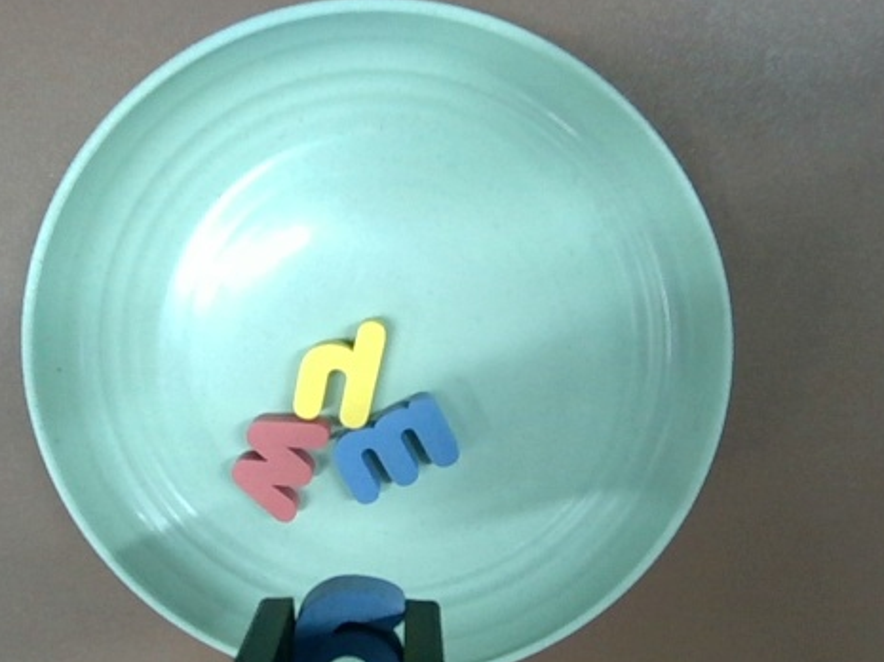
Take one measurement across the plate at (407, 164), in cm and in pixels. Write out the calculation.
Physical span ≈ 19.7 cm
Opposite edges: (26, 306), (731, 354)
Span in the image = sqrt((731 - 26)^2 + (354 - 306)^2) = 707 px
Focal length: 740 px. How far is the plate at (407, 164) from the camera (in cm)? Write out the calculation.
Distance = focal length * physical span / span in the image = 740 * 19.7 / 707 = 20.6 cm
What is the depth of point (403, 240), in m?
0.22
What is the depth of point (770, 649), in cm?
26.1
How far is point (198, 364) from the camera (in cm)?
23.0
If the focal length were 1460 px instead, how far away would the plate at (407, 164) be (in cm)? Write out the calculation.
Distance = focal length * physical span / span in the image = 1460 * 19.7 / 707 = 40.7 cm
